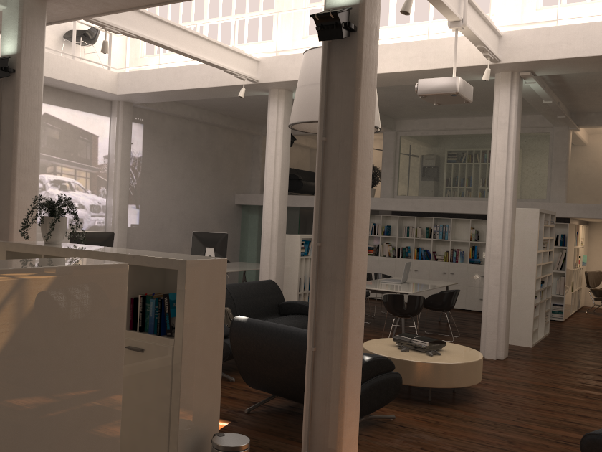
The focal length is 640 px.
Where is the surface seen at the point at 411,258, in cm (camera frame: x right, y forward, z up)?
(319, 1844, -94)

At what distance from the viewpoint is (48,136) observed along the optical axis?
567 inches

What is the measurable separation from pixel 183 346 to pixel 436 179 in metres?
14.5

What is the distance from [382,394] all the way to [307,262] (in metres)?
7.66

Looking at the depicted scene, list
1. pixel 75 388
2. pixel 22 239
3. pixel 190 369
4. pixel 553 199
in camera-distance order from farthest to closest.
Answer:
1. pixel 553 199
2. pixel 22 239
3. pixel 190 369
4. pixel 75 388

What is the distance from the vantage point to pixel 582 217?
1559 centimetres

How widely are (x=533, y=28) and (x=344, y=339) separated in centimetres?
704

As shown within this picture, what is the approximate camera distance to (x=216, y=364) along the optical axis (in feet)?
17.8

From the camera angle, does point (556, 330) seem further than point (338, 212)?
Yes

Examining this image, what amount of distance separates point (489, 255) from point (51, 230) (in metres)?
7.79

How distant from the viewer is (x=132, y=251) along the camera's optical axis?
224 inches

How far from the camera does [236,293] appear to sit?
34.6 ft

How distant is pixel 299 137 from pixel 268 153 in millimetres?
10118

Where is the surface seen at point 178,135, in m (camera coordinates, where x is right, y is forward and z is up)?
(-3.52, 18.25, 2.61)

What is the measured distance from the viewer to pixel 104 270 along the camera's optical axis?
428 centimetres

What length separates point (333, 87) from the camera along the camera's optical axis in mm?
5715

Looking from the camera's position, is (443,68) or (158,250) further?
(158,250)

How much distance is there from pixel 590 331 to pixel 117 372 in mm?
13253

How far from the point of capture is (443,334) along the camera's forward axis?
44.0ft

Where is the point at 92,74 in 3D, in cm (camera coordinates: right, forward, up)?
(-471, 1422, 340)

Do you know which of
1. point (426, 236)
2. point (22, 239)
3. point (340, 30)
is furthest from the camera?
point (426, 236)

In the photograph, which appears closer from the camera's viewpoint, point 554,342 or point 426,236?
point 554,342

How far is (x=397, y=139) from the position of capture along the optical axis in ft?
62.6
